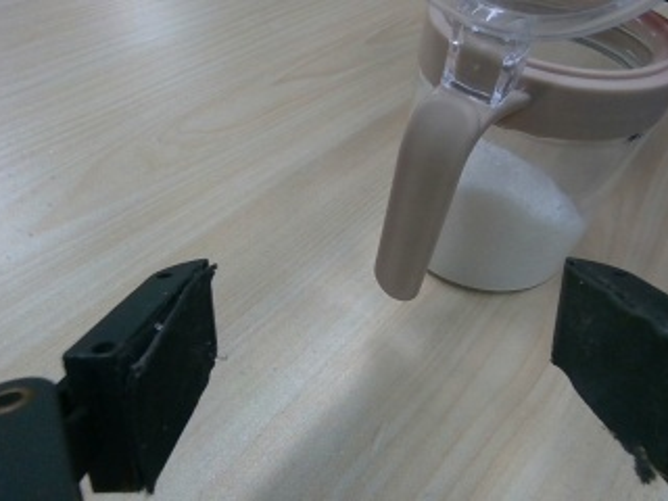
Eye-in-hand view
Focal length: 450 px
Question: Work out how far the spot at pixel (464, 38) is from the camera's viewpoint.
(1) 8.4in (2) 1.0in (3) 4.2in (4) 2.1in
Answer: 3

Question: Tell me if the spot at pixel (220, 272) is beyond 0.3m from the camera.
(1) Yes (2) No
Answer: 2

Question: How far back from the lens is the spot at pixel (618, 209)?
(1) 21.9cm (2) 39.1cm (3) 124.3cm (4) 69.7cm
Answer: 1

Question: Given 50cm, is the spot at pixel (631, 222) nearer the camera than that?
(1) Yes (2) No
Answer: 1

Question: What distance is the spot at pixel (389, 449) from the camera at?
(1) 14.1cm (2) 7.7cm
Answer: 1

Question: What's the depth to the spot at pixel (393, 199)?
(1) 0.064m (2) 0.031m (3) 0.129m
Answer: 3

